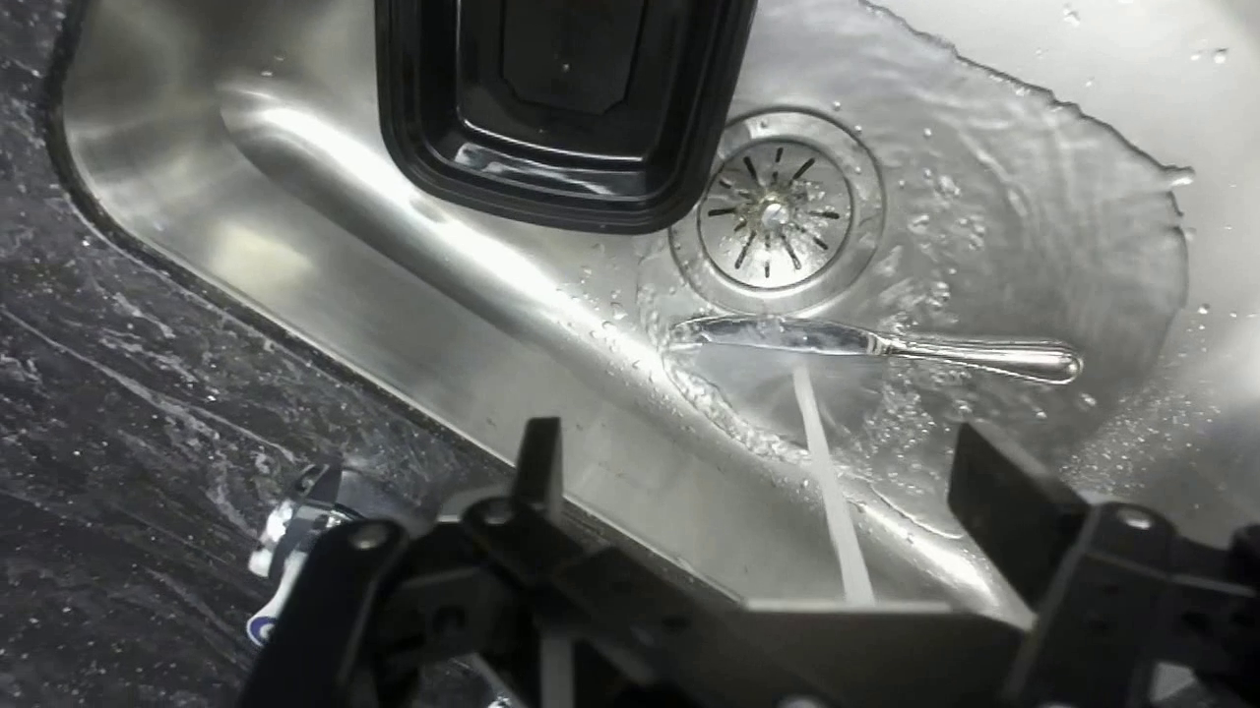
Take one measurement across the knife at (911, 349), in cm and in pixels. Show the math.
Physical span ≈ 23.0 cm
Edges: (672, 328), (1082, 364)
Span in the image = √((1082 - 672)² + (364 - 328)²) = 412 px
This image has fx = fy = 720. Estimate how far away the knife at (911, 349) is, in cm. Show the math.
Depth = focal length · physical span / span in the image = 720 · 23.0 / 412 = 40.2 cm
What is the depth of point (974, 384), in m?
0.42
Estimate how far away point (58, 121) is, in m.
0.25
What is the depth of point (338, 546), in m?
0.10
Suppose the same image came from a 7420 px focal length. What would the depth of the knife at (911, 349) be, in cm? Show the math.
Depth = focal length · physical span / span in the image = 7420 · 23.0 / 412 = 414.2 cm
